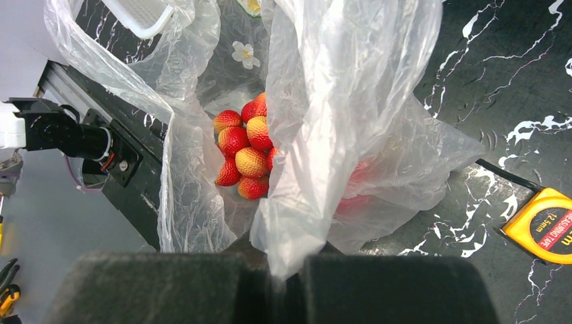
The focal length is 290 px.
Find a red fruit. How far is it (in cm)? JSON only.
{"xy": [233, 138], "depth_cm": 34.3}
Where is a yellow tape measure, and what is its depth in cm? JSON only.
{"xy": [539, 227], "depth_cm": 25.6}
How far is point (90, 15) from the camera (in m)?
0.644
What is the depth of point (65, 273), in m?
0.587
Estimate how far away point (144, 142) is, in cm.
52.6
